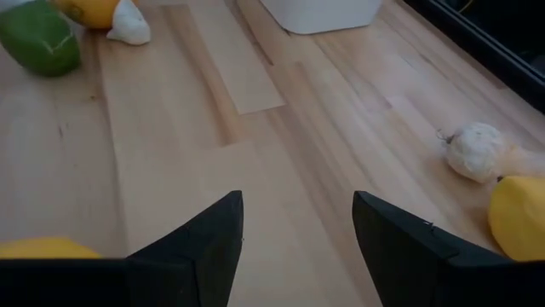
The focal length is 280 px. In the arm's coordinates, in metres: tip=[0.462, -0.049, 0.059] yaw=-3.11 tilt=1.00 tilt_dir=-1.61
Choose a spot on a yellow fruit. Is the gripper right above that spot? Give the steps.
Yellow fruit: pixel (517, 204)
Spot straight below the gripper: (281, 254)
Gap right in the picture ≈ 0.142 m
Gap up in the picture ≈ 0.026 m
Picture right, in the arm's axes = (cos(yaw), sin(yaw)) = (cos(-3.11), sin(-3.11)) = (-1.000, -0.032)
Picture up, in the arm's axes = (-sin(yaw), cos(yaw)) = (0.032, -1.000)
Move = gap right · picture right + gap up · picture up = 0.142 · (-1.000, -0.032) + 0.026 · (0.032, -1.000) = (-0.141, -0.031) m
Target = tip + move = (0.462, -0.049) + (-0.141, -0.031) = (0.321, -0.080) m
Length of the move = √((-0.141)² + (-0.031)²) = 0.144 m
Lined up (within 0.02 m)? 0.144 ≥ 0.02, so no
